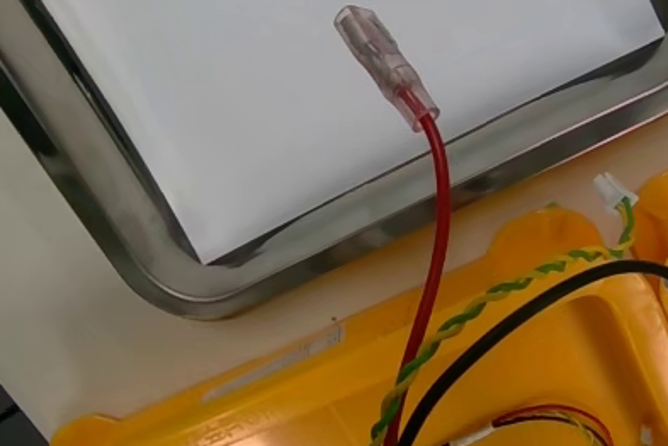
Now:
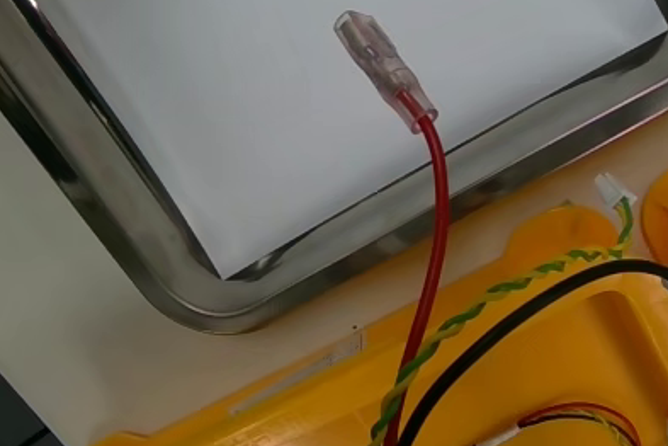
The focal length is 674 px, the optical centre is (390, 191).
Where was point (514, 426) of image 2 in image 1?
[488, 425]
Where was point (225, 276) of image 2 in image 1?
[205, 261]
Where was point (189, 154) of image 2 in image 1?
[175, 135]
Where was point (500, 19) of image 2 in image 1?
[496, 16]
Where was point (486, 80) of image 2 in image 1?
[479, 77]
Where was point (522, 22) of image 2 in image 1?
[518, 21]
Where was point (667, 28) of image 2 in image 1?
[663, 34]
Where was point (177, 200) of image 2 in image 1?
[160, 181]
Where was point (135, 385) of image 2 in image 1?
[109, 367]
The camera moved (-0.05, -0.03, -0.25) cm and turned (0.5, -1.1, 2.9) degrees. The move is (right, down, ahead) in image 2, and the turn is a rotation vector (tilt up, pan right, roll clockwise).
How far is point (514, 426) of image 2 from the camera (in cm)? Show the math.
Same point in image 1: (488, 425)
Lens distortion: small
With the camera's turn undone = (488, 425) rotated by (-0.5, 1.1, -2.9) degrees = (514, 427)
Shift in y = 427 − 426 = 1 px, too small to triangulate
Depth by eye ≈ 32.0 cm
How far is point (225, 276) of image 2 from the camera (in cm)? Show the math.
Same point in image 1: (205, 261)
Lens distortion: small
With the camera's turn undone = (205, 261) rotated by (-0.5, 1.1, -2.9) degrees = (223, 275)
Shift in x = 223 − 225 = -2 px, too small to triangulate
Depth by eye ≈ 29.5 cm
